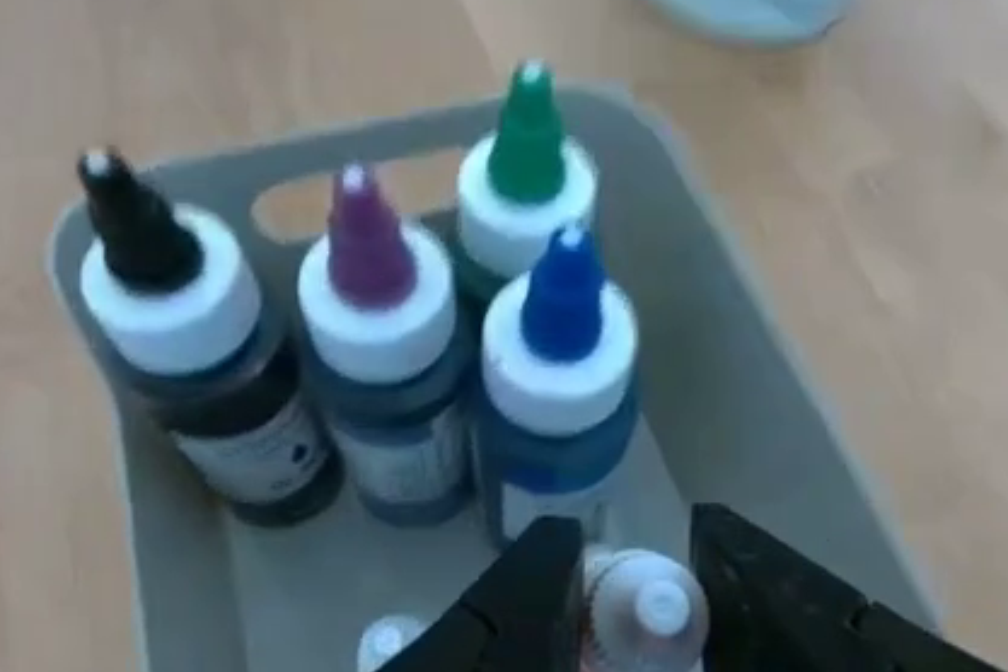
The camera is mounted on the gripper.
Operator: I'm curious how wide the small bottle at 199,337 is. (Unit: mm) Digits only.
Robot: 29
Operator: If I drew a straight line from the grey tray at 257,598 to the white cap at 649,617, how long would it be? (Unit: mm) Digits only.
Robot: 152
Operator: What's the z-distance of the grey tray from the camera? (Unit: mm) Digits only.
Robot: 207
